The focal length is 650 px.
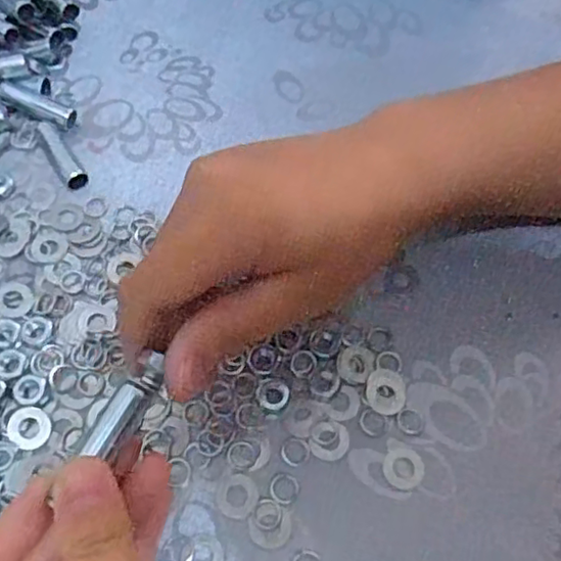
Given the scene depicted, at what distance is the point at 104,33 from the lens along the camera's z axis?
37.2cm

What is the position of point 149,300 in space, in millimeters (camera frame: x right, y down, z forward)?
(-41, 6, 203)

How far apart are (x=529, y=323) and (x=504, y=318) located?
0.038 ft

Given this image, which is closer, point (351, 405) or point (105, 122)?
point (351, 405)

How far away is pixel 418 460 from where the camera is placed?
256mm

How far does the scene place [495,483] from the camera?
25.3 cm

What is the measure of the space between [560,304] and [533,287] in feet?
0.05

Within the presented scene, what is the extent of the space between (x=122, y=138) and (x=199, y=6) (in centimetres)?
10.4

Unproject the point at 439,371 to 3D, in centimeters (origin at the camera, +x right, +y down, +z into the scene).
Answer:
(6.8, 3.9, 27.5)

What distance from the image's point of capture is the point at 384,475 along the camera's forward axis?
253 mm

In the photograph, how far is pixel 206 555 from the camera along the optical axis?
0.783 ft

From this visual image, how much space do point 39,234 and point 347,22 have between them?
0.21m

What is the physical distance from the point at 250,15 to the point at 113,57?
0.08 metres

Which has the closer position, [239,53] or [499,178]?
[499,178]

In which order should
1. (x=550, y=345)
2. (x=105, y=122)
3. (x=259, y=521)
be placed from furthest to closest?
(x=105, y=122)
(x=550, y=345)
(x=259, y=521)

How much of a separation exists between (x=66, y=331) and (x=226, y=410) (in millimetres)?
78

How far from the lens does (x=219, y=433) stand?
25.9cm

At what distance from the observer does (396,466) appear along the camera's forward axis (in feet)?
0.83

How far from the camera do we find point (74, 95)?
348 millimetres

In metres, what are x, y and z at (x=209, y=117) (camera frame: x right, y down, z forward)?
(-0.037, -0.086, 0.341)

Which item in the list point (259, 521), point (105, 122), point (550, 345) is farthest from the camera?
point (105, 122)

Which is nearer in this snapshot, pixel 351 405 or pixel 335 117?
pixel 351 405

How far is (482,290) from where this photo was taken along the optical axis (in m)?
0.29
